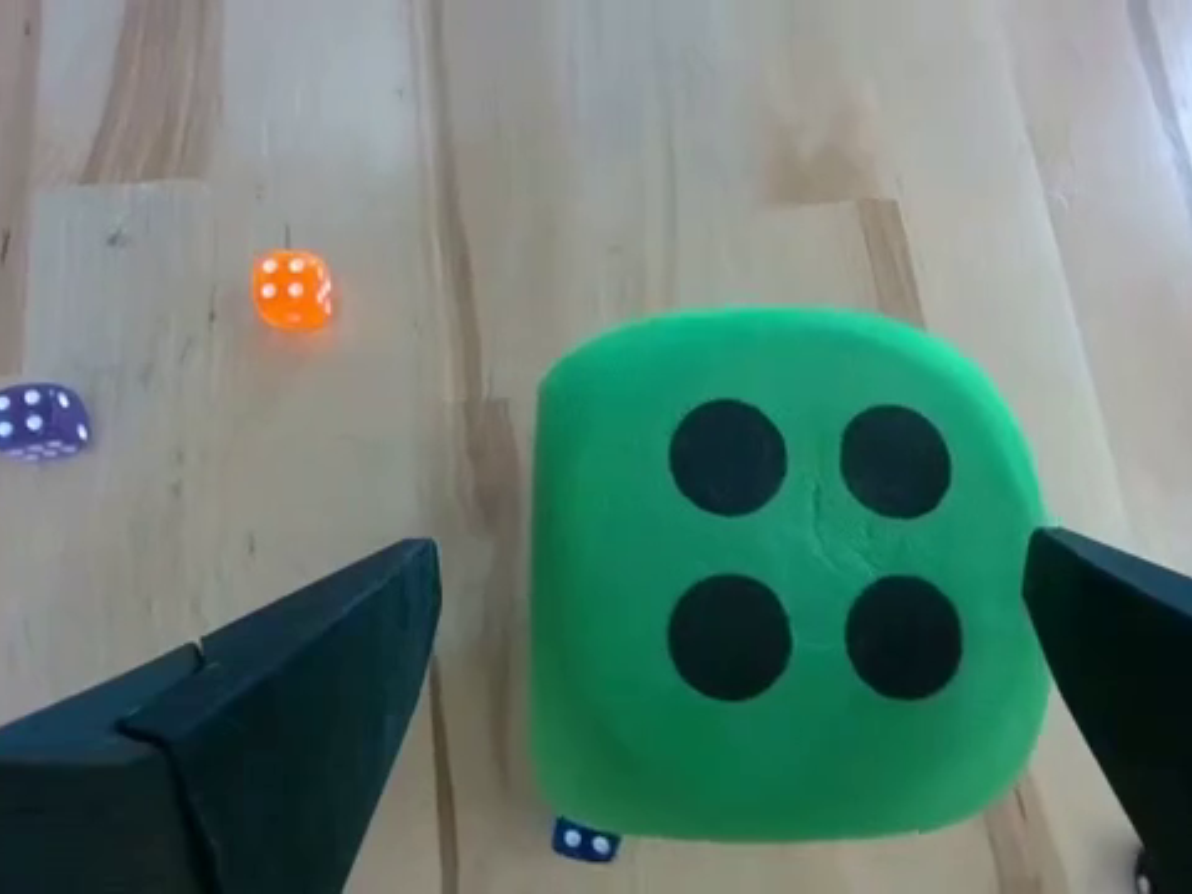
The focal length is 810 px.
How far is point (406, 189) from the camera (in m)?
0.207
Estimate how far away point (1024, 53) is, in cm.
24.0
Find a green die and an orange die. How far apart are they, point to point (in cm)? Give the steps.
Green die: at (793, 681), depth ≈ 11.1 cm
Orange die: at (291, 284), depth ≈ 18.3 cm
Gap in the image plane ≈ 12.5 cm
Depth gap = 18.3 - 11.1 = 7.2 cm
Straight-line distance = sqrt(gap in the image plane^2 + depth gap^2) = sqrt(12.5^2 + 7.2^2) = 14.4 cm
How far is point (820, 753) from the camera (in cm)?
11.0
